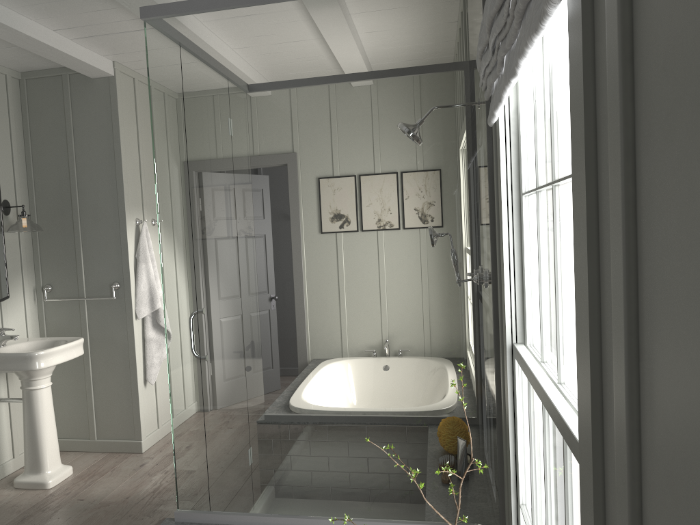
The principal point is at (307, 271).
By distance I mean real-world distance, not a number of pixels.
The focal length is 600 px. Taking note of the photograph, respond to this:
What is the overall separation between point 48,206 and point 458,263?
3393 mm

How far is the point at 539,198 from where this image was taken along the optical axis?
1.44 meters

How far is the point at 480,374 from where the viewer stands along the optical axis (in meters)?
2.02

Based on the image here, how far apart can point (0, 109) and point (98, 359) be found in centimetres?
187

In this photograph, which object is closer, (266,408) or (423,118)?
(423,118)

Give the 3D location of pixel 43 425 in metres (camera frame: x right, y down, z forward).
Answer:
(-1.69, 0.98, 3.85)

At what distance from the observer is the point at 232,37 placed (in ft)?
6.95

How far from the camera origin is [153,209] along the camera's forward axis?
4.70 m

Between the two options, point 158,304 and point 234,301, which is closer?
point 234,301

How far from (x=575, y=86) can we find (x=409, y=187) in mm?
1246

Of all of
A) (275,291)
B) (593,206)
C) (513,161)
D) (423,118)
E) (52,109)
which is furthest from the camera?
(52,109)

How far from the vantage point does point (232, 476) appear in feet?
7.34

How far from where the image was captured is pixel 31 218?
174 inches

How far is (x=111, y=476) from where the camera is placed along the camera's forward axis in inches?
156

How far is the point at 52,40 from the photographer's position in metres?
3.53

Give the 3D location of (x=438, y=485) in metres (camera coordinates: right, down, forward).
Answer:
(0.45, 0.73, 2.08)

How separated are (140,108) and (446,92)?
316cm

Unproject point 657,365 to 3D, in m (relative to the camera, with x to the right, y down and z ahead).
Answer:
(0.33, 0.09, 0.57)

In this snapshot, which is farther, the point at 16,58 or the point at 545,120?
the point at 16,58

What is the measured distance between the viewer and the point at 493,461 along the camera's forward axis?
2.04 m

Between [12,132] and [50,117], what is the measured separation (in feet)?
0.90

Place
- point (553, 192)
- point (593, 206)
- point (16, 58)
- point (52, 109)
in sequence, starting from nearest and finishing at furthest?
point (593, 206)
point (553, 192)
point (16, 58)
point (52, 109)

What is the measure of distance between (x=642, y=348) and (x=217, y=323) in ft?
5.70
